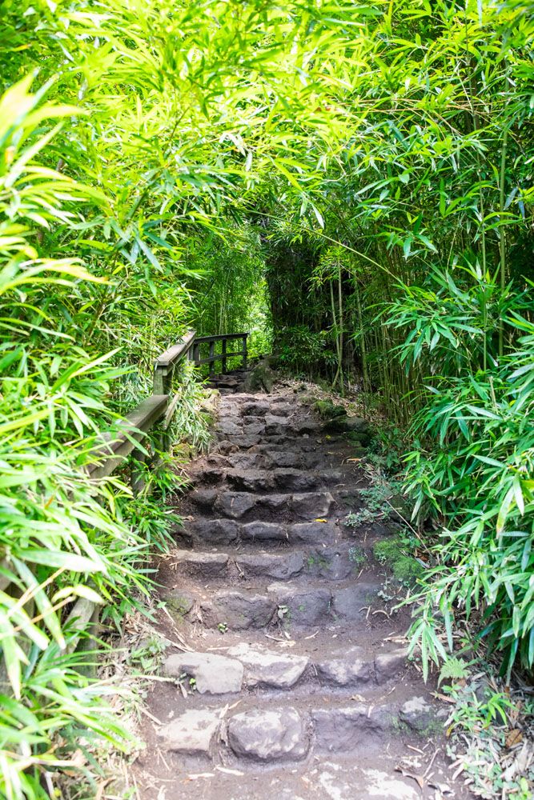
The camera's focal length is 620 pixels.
Guess how far the gray stone at (268, 734) is from the lens. Reply in plain English. -> It's roughly 2.84m from the lens.
How far into the scene is the stone step at (292, 730), counting from the camera? Reply in plain English. -> I'd estimate 2.88m.
Is the spot at (154, 611) farther from the camera than the spot at (126, 231), or is it the other way around? Reply in plain English. -> The spot at (154, 611), it's more distant.
